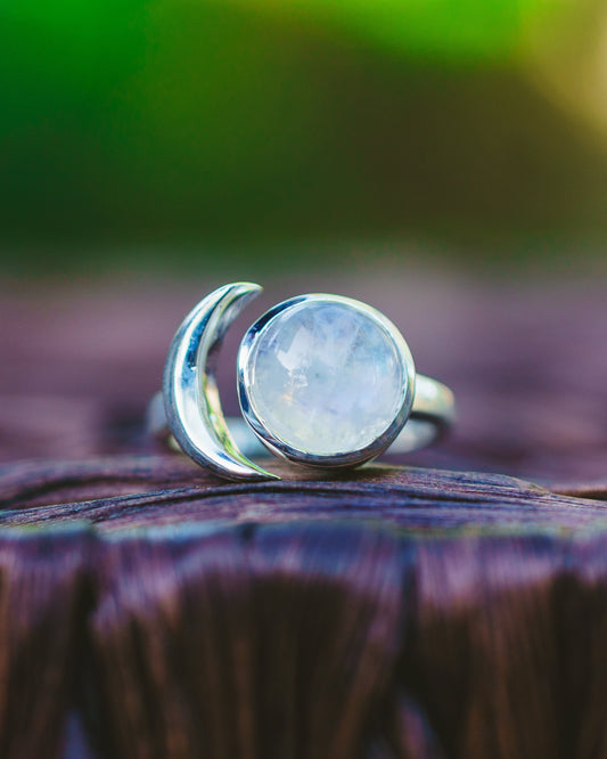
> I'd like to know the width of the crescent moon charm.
3 millimetres
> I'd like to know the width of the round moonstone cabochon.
11 millimetres
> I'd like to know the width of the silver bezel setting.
11 millimetres
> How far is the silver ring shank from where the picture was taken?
88 millimetres
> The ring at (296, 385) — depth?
64 millimetres
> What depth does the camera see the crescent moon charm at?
65 millimetres
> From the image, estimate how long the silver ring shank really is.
24 millimetres
